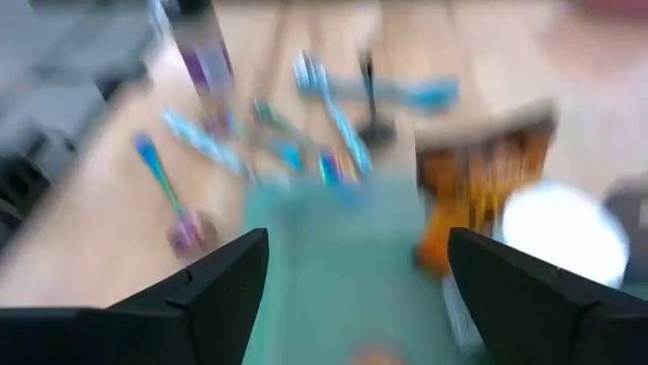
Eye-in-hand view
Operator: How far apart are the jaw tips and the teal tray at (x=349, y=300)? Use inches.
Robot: ~5.3 in
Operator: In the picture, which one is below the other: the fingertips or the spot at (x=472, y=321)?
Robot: the spot at (x=472, y=321)
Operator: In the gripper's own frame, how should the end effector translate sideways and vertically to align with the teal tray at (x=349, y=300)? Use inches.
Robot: right 0.2 in, down 3.9 in
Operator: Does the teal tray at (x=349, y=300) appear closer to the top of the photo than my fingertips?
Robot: no
